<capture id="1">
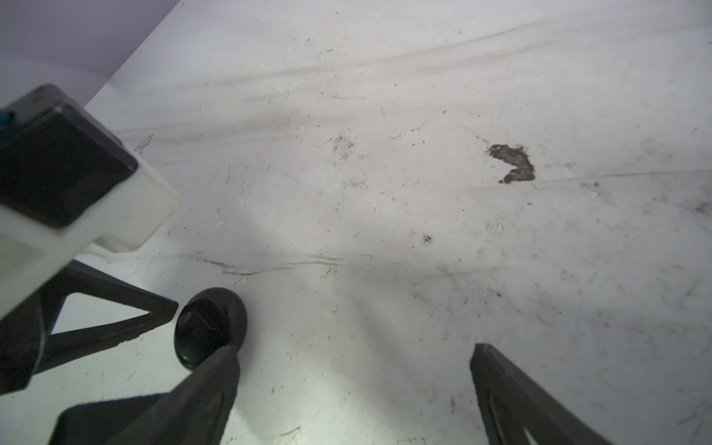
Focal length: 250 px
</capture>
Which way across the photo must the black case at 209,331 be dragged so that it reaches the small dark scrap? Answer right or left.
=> right
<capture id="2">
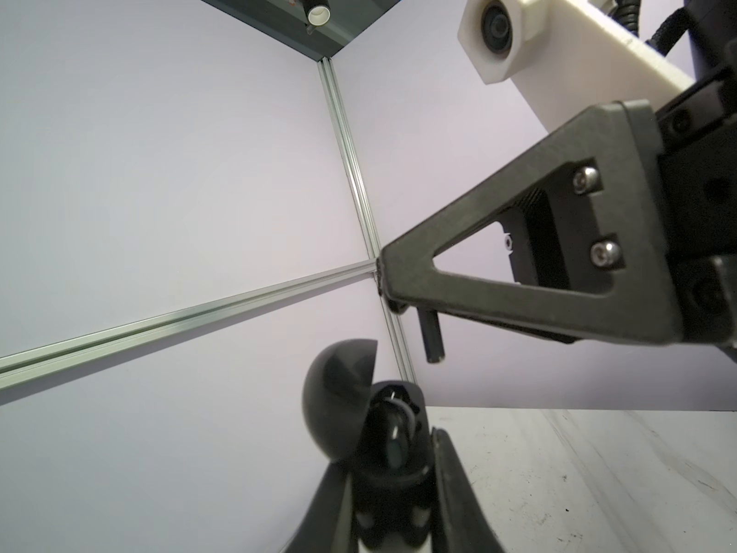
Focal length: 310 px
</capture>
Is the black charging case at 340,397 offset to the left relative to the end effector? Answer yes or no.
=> Yes.
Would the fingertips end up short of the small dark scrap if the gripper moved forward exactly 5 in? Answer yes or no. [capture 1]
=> No.
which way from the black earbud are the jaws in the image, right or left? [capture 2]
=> left
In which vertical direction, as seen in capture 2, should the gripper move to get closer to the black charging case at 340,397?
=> up
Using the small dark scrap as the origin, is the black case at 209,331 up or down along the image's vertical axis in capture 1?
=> down
